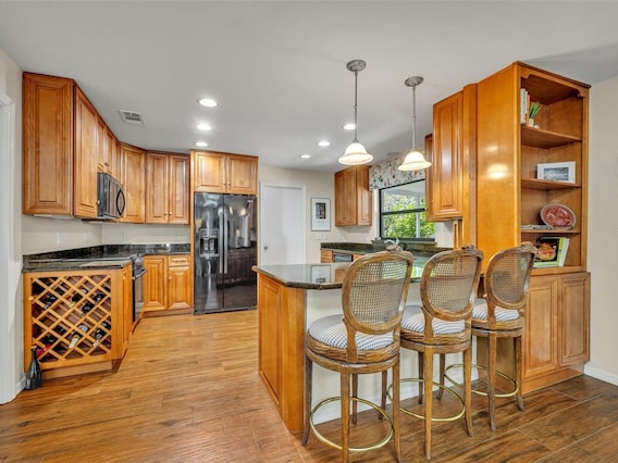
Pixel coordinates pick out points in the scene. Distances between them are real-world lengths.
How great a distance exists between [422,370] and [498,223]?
1.19 metres

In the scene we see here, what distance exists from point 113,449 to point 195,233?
9.47 feet

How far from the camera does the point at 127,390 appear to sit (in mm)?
2178

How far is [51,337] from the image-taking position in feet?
7.70

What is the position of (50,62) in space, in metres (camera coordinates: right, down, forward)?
(-1.81, -1.18, 2.08)

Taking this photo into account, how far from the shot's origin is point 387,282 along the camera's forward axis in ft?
4.61

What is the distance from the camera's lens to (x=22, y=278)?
216 centimetres

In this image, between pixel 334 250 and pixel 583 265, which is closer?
pixel 583 265

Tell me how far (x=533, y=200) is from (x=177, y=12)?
9.73 feet

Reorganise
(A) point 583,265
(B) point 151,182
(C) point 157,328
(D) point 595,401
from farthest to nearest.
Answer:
(B) point 151,182 > (C) point 157,328 > (A) point 583,265 > (D) point 595,401

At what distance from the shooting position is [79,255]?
3.25 m

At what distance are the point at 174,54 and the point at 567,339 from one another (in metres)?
3.54

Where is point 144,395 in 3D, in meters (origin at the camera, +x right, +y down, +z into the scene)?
(-1.17, 1.16, 2.12)

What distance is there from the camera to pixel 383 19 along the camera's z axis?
1.69 metres

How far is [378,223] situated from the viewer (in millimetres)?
5145

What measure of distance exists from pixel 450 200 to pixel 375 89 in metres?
1.12

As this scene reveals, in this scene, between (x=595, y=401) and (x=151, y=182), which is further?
(x=151, y=182)

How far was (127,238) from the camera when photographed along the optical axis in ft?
14.6

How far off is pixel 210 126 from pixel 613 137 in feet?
11.7

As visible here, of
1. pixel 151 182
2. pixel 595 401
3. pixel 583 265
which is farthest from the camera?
pixel 151 182

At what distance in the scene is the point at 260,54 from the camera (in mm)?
2007

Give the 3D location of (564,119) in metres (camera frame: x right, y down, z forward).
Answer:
(2.17, -0.96, 2.63)

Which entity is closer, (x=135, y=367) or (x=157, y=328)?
(x=135, y=367)
